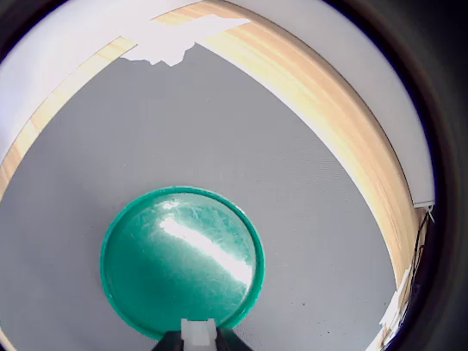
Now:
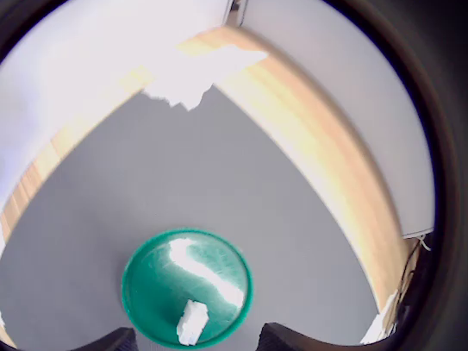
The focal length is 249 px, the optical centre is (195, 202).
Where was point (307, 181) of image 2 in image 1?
[310, 132]
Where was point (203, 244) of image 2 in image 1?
[197, 206]
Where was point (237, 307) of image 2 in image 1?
[245, 285]
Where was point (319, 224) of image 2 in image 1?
[330, 180]
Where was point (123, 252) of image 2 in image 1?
[102, 223]
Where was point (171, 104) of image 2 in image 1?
[152, 64]
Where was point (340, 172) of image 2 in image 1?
[344, 126]
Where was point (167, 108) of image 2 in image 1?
[149, 66]
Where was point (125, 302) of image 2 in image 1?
[106, 285]
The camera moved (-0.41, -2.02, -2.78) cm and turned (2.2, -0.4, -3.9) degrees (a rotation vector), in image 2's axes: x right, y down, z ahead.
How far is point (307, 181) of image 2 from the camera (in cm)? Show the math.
Same point in image 1: (310, 132)
Lens distortion: too large to triangulate
Depth by eye ≈ 17.0 cm
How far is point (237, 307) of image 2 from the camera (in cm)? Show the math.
Same point in image 1: (245, 285)
Lens distortion: too large to triangulate
Depth by eye ≈ 15.0 cm
